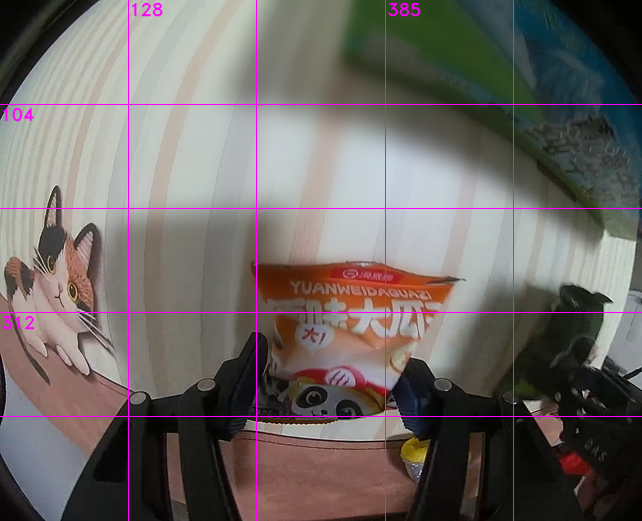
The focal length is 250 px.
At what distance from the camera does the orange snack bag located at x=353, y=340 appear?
8.1 cm

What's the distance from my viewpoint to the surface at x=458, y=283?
12.0 cm

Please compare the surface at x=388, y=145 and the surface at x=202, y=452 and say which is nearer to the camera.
the surface at x=202, y=452

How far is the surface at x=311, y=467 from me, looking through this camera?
15.0 cm

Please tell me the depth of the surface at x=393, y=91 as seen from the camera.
9.6 cm

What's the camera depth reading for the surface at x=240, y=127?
9.6 cm

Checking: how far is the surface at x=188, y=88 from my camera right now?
8.8 cm

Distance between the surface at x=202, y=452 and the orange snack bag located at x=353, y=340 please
6.0 cm

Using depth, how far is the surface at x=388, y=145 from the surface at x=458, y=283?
8.1 cm

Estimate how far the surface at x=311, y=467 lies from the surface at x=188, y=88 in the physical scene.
26.5 cm

